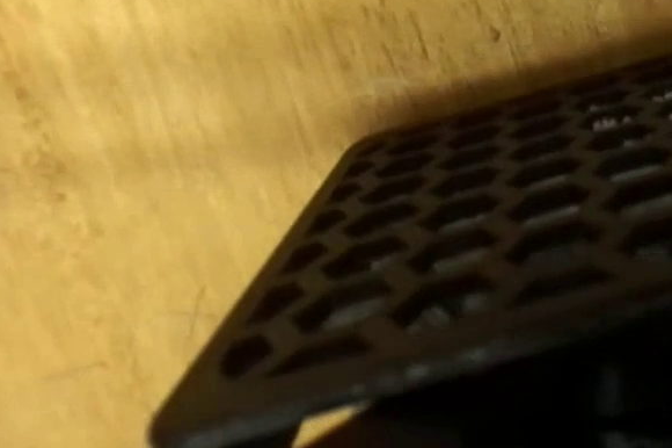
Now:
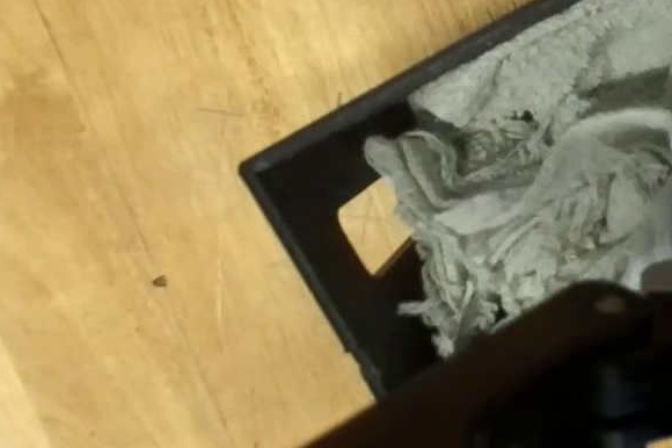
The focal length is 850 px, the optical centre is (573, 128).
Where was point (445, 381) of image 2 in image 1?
on the gripper
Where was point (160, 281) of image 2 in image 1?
out of view
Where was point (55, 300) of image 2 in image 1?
out of view
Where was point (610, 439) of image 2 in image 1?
on the gripper
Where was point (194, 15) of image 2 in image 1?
out of view
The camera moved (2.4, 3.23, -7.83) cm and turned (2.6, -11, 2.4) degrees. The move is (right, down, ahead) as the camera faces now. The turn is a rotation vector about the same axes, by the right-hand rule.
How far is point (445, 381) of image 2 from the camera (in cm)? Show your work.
Match in image 1: it moves with the camera, so can't triangulate
Depth ≈ 10.2 cm
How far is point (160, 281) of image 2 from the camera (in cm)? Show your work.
Match in image 1: out of view, so can't triangulate
Depth ≈ 34.5 cm
